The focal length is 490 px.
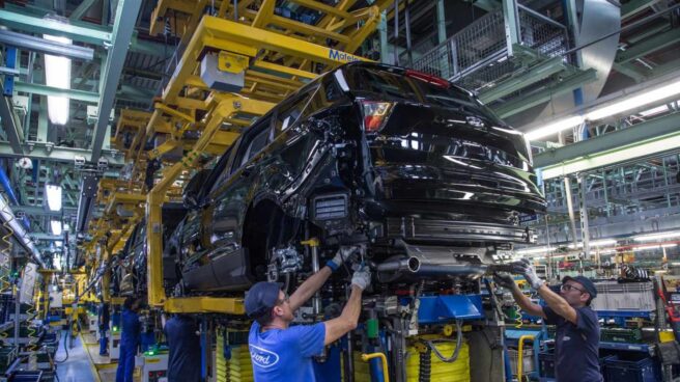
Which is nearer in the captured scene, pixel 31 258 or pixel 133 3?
pixel 133 3

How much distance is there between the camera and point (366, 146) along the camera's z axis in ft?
8.32

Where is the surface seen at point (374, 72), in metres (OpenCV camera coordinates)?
(0.21, -0.72, 2.98)

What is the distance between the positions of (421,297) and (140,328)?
5.53 metres

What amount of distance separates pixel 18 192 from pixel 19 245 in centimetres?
248

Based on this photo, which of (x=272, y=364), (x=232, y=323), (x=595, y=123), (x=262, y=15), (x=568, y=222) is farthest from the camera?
(x=568, y=222)

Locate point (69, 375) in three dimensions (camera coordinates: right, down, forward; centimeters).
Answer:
(-493, 336, 891)

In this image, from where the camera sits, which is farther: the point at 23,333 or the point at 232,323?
the point at 23,333

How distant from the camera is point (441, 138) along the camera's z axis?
265 cm

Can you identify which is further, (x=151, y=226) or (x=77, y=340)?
(x=77, y=340)

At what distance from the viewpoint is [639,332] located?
6.00 metres

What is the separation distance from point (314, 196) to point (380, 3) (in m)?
2.15

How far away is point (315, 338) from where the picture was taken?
229 centimetres

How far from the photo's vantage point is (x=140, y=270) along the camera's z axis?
686 cm

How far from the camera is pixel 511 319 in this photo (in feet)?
10.3

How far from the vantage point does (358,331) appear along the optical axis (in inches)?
109

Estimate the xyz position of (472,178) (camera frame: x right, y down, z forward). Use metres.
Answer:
(0.72, -0.07, 2.68)

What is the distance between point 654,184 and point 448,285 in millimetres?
13744

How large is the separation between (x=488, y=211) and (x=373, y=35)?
4071 millimetres

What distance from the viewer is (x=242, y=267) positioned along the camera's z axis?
11.3ft

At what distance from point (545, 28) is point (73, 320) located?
17.4 meters

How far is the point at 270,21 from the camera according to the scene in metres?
3.59

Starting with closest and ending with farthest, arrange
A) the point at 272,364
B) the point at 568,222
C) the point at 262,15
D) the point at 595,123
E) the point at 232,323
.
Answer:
the point at 272,364
the point at 262,15
the point at 232,323
the point at 595,123
the point at 568,222
